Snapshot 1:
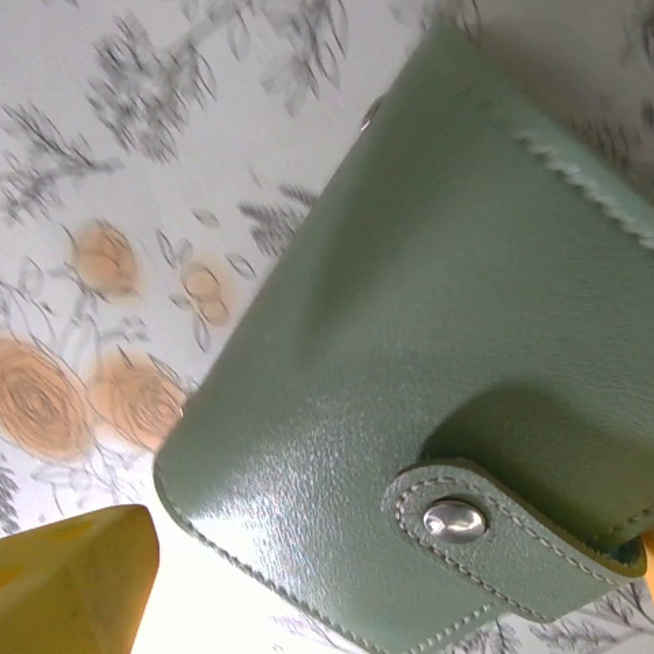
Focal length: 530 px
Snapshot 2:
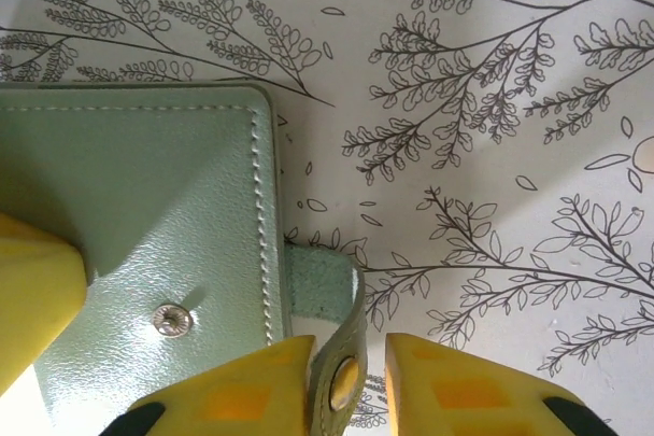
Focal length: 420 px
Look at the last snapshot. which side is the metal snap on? left
